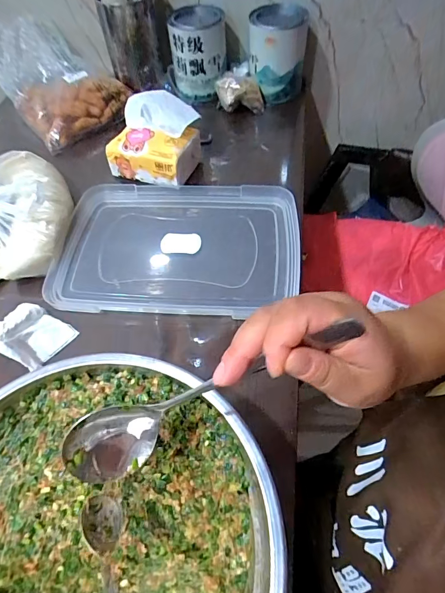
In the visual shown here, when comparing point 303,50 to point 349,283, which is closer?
point 303,50

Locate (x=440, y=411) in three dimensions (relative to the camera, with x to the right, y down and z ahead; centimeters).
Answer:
(14.5, 7.6, 25.0)

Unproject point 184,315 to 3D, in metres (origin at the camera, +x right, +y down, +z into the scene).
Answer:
(-0.044, 0.022, 0.433)

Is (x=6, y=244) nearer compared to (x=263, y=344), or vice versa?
(x=263, y=344)

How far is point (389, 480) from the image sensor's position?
9.82 inches

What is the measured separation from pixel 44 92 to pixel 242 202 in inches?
17.49

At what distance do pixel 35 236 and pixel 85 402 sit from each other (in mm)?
248

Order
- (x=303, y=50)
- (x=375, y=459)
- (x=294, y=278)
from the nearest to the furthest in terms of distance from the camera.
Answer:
(x=375, y=459) → (x=294, y=278) → (x=303, y=50)

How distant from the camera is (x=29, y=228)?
468mm

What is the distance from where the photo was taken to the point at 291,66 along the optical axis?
0.645 metres

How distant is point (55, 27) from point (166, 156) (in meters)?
0.447

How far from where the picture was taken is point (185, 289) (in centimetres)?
45.5

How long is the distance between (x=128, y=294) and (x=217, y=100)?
452mm

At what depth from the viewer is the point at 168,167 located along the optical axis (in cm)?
53.5

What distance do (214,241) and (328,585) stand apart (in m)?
0.392

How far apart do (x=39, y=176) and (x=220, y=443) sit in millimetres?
429

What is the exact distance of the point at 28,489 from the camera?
0.287 metres

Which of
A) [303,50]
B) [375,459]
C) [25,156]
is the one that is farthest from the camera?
[303,50]

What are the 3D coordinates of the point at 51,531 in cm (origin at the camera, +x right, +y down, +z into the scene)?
(-12.9, 17.7, 28.4)

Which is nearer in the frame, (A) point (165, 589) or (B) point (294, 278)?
(A) point (165, 589)

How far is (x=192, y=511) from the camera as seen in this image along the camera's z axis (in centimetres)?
27.5

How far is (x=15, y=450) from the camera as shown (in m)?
0.308

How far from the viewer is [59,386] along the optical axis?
324 mm
